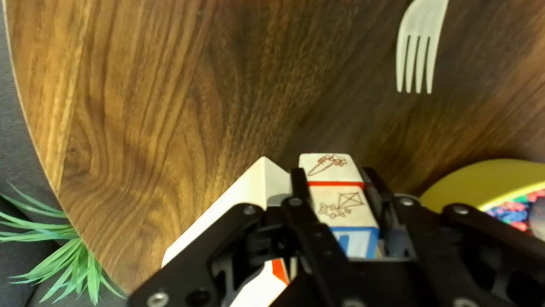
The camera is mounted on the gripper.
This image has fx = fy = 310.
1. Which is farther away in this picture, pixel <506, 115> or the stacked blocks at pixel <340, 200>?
pixel <506, 115>
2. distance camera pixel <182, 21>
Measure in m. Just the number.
0.180
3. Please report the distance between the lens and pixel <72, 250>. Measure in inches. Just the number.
33.8
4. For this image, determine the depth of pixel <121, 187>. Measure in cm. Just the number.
24.0
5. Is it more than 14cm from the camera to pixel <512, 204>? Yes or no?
yes
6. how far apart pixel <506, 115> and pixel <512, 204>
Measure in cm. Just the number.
6.5
